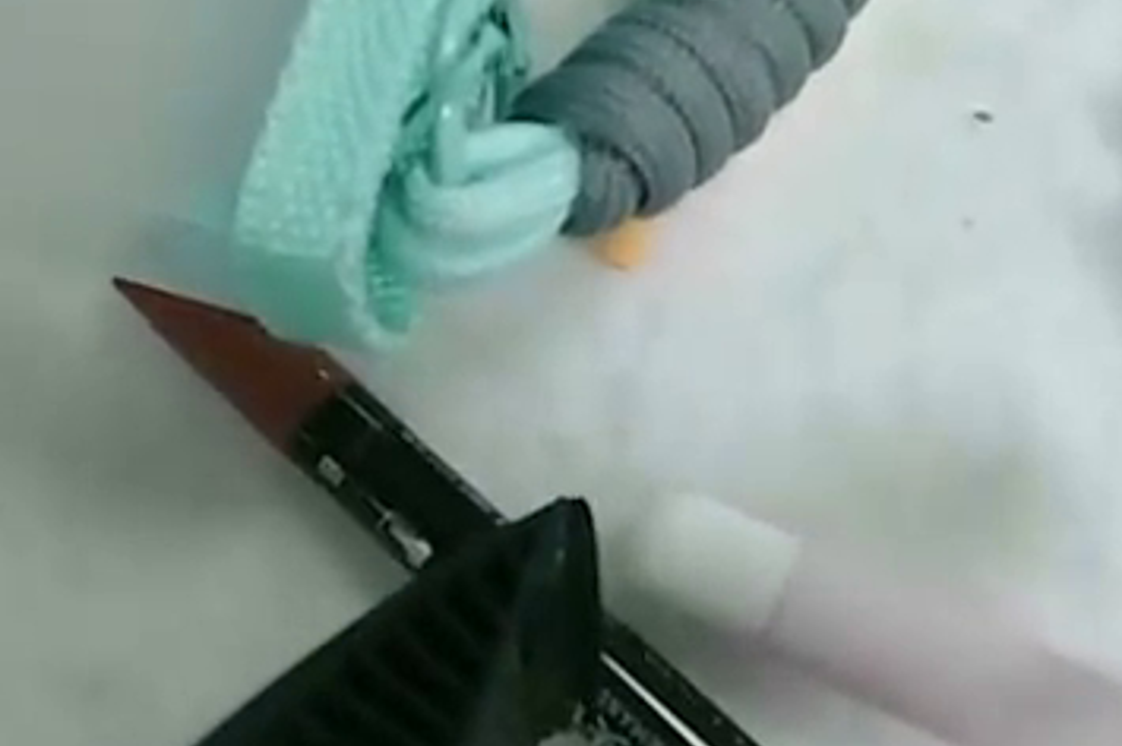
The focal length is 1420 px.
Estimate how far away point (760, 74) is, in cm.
12.9
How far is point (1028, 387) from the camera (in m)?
0.148
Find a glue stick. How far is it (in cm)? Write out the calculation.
Pixel: (956, 665)
Endpoints: (910, 718), (969, 592)
Size in the image = √((969 - 910)² + (718 - 592)²) = 139 px
Real size ≈ 1.4 cm
Distance = focal length · real size / size in the image = 1420 · 1.4 / 139 = 14.3 cm
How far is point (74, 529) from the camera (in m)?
0.143
